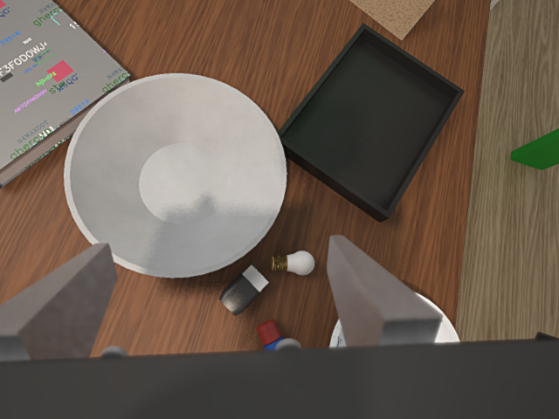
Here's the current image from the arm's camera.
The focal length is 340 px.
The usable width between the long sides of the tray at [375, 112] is 0.108 metres.
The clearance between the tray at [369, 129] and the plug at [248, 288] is 0.097 metres.
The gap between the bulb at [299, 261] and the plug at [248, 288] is 0.009 metres.
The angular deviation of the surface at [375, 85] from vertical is 90°.
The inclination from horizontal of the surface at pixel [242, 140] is 39°.
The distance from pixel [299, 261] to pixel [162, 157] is 0.138 metres.
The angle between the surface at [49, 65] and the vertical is 90°.
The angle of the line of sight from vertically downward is 18°.
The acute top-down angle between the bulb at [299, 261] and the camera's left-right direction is 2°.
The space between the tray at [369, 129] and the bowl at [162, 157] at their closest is 0.021 metres.
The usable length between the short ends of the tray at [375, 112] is 0.147 metres.
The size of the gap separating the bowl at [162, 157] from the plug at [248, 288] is 0.028 metres.
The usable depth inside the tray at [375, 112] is 0.012 metres.
